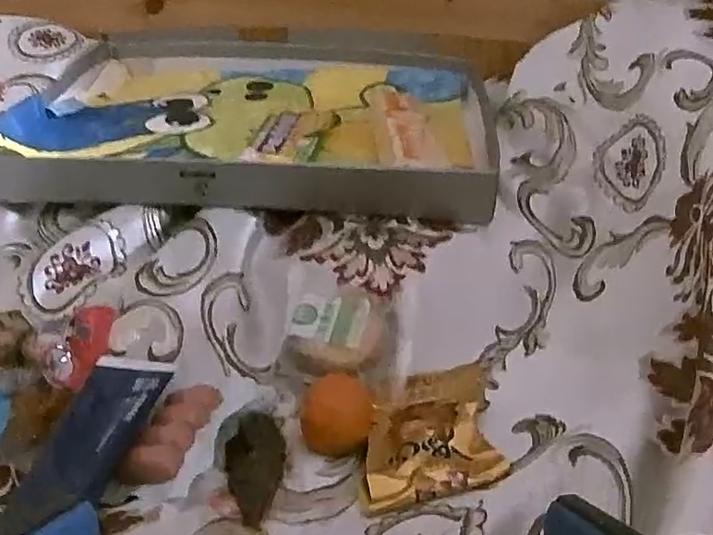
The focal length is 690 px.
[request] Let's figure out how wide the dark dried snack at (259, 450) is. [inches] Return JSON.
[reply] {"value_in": 1.0}
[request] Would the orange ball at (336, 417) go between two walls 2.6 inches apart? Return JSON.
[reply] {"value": true}
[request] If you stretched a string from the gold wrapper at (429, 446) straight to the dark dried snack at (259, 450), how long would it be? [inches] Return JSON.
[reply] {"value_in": 2.9}
